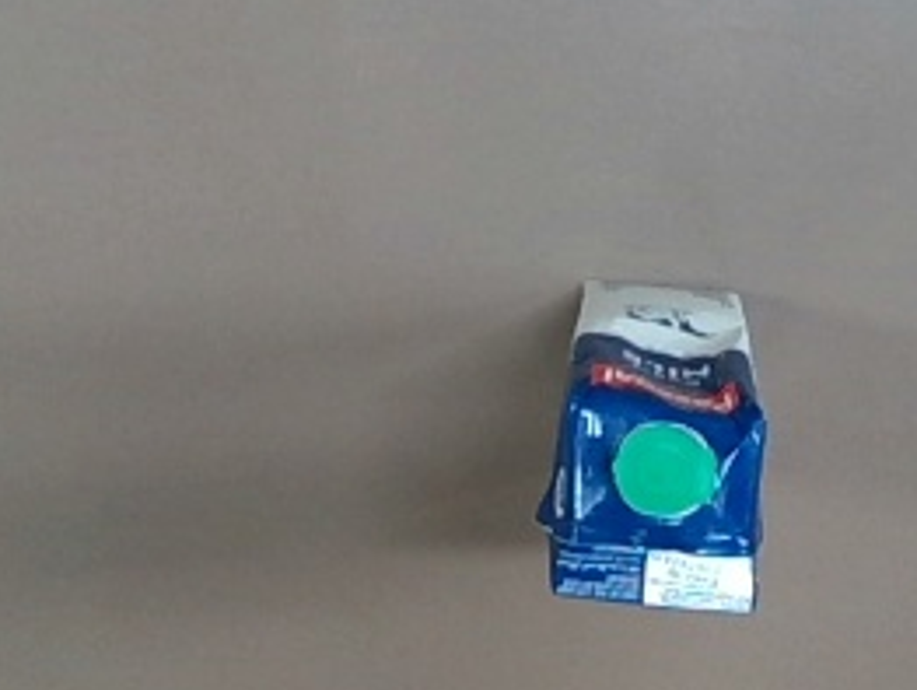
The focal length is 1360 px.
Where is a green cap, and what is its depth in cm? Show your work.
Pixel: (666, 467)
Edges: (614, 472), (719, 472)
Apparent size = 719 - 614 = 105 px
Actual size ~ 3.5 cm
Distance from the camera = focal length * actual size / apparent size = 1360 * 3.5 / 105 = 45.3 cm
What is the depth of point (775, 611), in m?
0.679
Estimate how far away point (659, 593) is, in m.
0.468
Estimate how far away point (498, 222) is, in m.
0.656
